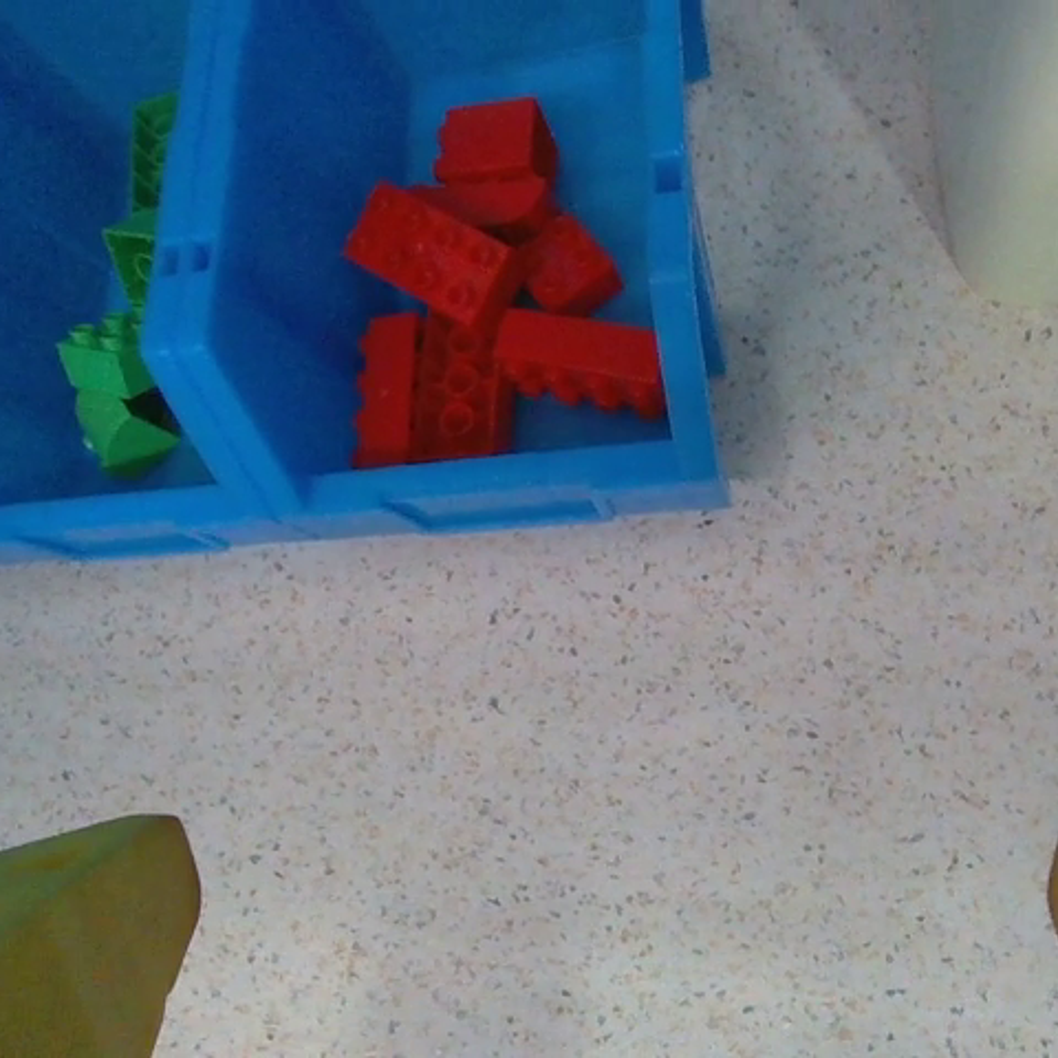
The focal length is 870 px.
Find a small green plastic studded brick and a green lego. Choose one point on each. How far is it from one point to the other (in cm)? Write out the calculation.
Small green plastic studded brick: at (102, 362), depth ≈ 34.3 cm
Green lego: at (131, 241), depth ≈ 35.6 cm
Gap across the image ≈ 5.3 cm
Depth gap = 35.6 − 34.3 = 1.3 cm
Total distance = √(gap across the image² + depth gap²) = √(5.3² + 1.3²) = 5.5 cm
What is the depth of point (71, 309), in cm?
39.5
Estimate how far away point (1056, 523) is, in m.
0.286
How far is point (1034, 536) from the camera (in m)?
0.287
